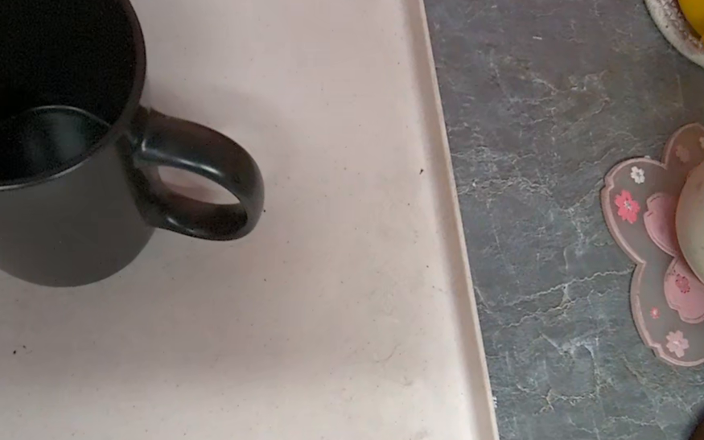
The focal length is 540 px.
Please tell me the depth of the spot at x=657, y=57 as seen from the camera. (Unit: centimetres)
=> Measured from the camera, the spot at x=657, y=57 is 38.1 centimetres away.
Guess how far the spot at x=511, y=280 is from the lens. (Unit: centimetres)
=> In this image, the depth of the spot at x=511, y=280 is roughly 29.5 centimetres.
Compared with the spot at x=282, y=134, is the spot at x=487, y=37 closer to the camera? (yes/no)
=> no
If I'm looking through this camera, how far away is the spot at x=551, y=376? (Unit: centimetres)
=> The spot at x=551, y=376 has a depth from the camera of 28.2 centimetres.
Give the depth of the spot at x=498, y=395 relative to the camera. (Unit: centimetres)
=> Along the camera's viewing axis, the spot at x=498, y=395 is 27.1 centimetres out.
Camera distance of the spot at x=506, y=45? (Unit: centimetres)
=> The camera is separated from the spot at x=506, y=45 by 34.7 centimetres.
